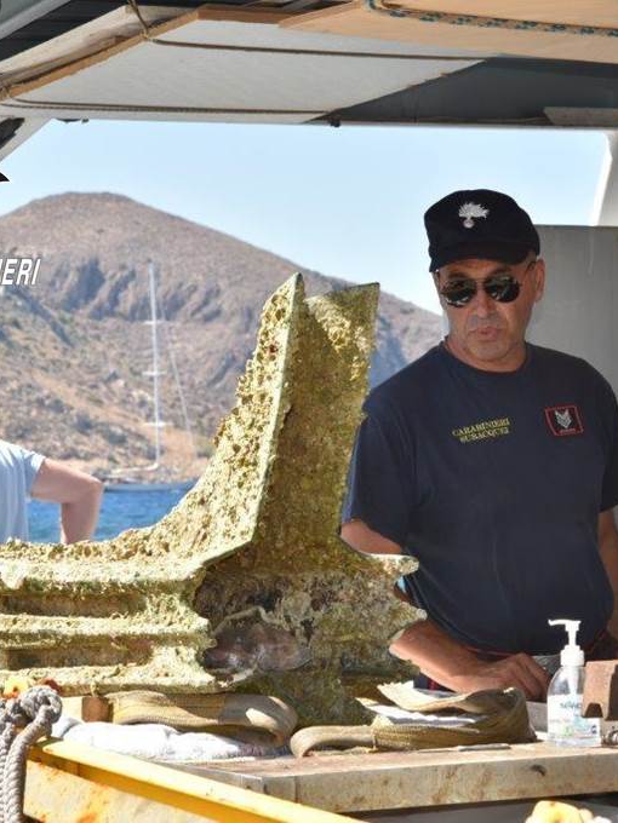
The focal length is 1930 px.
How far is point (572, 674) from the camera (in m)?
3.387
